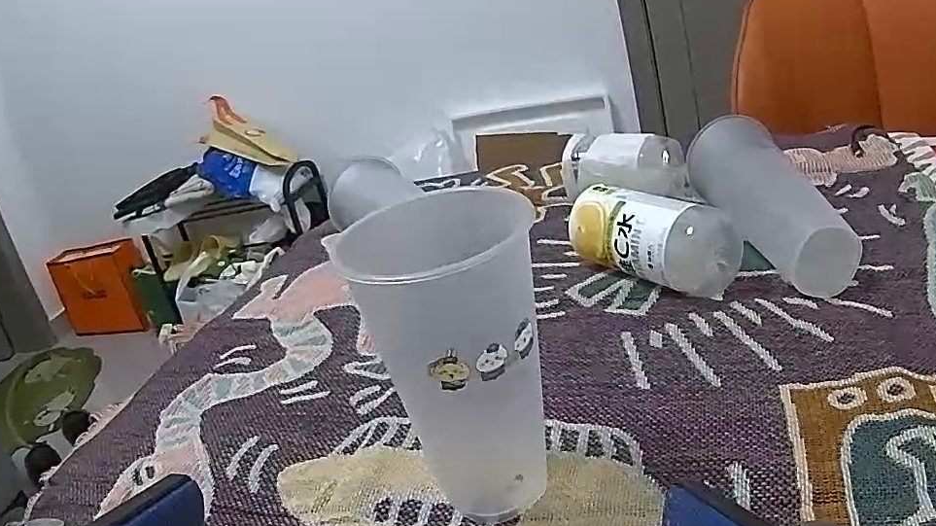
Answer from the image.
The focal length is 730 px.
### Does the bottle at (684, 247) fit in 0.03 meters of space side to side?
No

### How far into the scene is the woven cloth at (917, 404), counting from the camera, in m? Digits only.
0.318

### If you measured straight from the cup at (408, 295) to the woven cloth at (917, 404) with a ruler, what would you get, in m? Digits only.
0.275

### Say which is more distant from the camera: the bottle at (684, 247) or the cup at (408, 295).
bottle

